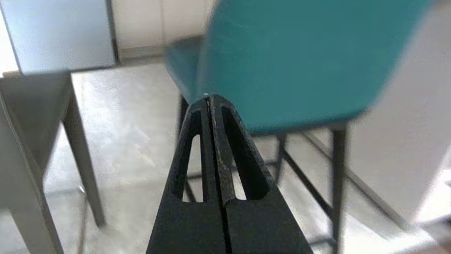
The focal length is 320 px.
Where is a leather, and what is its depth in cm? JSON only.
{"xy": [319, 12], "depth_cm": 44.0}
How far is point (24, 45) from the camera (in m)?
1.971
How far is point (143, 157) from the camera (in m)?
1.375
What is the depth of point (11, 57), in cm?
200.5
